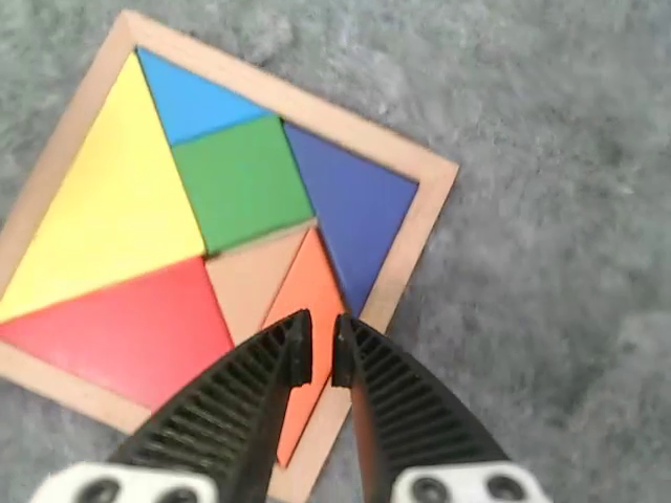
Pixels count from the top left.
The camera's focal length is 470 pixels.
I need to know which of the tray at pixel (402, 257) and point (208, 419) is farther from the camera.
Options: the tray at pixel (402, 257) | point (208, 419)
the tray at pixel (402, 257)
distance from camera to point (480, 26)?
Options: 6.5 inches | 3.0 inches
6.5 inches
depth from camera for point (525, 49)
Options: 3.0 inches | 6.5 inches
6.5 inches
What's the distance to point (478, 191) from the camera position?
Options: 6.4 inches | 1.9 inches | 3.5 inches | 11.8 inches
6.4 inches
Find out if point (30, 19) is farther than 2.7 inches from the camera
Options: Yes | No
Yes
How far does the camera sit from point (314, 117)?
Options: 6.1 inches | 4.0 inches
6.1 inches
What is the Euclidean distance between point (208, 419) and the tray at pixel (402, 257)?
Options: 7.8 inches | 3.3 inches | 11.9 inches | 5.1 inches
3.3 inches
